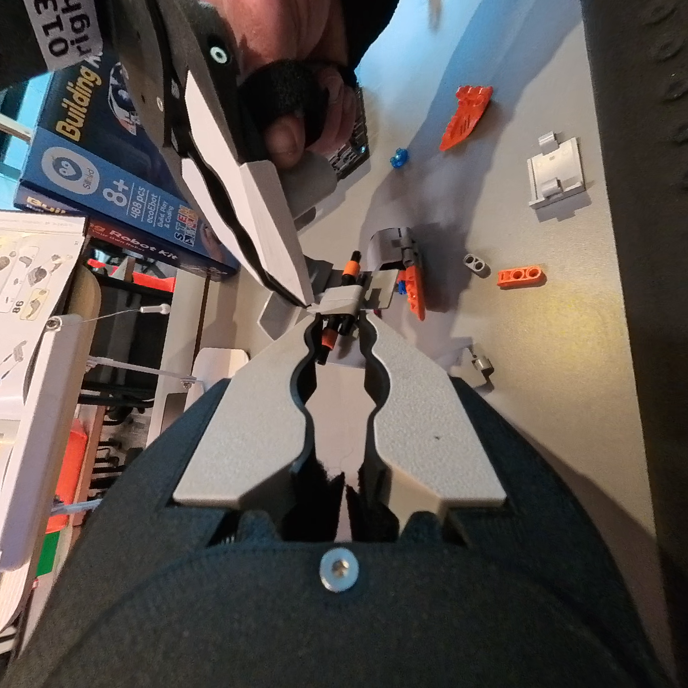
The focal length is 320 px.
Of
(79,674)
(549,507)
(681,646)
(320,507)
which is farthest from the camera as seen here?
(320,507)

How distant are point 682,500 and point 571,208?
144 mm

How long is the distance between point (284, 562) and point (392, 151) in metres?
0.32

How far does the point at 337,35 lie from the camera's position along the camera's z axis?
176 mm

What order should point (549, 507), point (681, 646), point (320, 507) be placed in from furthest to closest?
point (320, 507), point (681, 646), point (549, 507)

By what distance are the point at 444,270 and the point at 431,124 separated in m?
0.13

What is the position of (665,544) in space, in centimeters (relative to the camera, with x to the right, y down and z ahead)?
(12.3, 7.7, 12.2)

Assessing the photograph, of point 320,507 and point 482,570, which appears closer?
point 482,570

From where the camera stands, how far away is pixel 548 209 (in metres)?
0.18

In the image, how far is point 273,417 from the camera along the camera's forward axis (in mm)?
81

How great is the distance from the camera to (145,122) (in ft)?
0.58

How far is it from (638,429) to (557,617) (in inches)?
5.41

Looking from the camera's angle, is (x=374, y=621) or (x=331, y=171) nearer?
(x=374, y=621)

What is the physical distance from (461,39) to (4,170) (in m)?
7.43

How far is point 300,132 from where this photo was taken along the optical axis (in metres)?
0.14

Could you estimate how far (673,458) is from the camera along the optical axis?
0.12 metres

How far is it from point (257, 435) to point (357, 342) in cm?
8.1

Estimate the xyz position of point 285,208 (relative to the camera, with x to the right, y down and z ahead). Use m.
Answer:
(-0.026, -0.059, 0.142)

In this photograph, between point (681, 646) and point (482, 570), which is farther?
point (681, 646)

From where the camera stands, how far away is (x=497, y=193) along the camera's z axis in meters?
0.21

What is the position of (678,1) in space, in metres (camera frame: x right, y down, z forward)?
(0.149, -0.152, 0.145)

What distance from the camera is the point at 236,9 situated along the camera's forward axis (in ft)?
0.46

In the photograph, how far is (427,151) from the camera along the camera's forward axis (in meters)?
0.26
